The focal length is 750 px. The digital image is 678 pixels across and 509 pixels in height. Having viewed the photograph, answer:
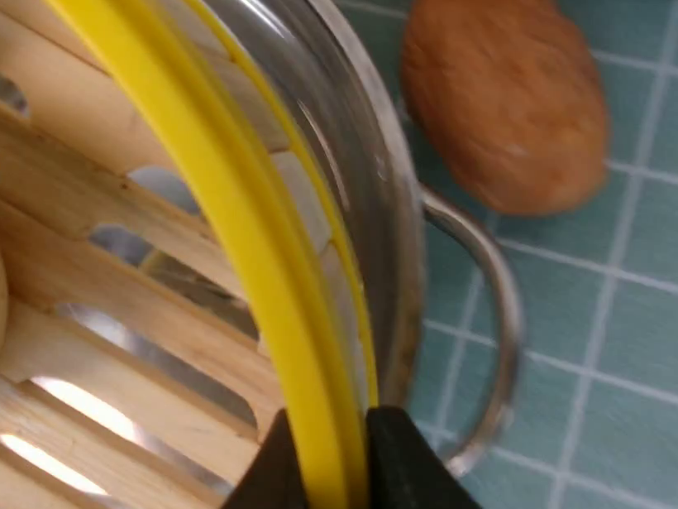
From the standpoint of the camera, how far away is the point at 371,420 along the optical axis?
108 millimetres

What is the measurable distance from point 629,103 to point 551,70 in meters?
0.064

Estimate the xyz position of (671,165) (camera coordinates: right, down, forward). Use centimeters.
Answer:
(12.9, -3.4, 29.9)

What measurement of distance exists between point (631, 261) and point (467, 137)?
89 mm

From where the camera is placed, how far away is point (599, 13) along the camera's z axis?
310 millimetres

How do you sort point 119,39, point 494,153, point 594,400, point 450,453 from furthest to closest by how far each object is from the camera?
1. point 594,400
2. point 494,153
3. point 450,453
4. point 119,39

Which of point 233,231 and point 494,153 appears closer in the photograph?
point 233,231

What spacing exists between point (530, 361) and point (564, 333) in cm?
1.7

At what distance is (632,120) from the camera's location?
0.304 meters

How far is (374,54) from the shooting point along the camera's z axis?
326 millimetres

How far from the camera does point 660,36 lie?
0.304m

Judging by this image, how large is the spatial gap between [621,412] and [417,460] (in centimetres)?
22.4

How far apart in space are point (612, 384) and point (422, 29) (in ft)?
0.505

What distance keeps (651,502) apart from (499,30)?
185mm

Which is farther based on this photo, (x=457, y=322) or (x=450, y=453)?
(x=457, y=322)

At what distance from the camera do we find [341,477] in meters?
0.082

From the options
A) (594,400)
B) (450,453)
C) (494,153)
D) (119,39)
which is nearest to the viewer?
(119,39)

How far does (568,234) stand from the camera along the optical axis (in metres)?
0.304

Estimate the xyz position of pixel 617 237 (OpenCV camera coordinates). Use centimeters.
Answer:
(10.9, -0.6, 30.0)

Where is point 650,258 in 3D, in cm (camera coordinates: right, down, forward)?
(12.1, 0.2, 29.7)

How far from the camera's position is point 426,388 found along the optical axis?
12.23 inches

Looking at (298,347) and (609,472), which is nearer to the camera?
(298,347)

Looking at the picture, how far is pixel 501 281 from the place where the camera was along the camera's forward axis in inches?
8.98
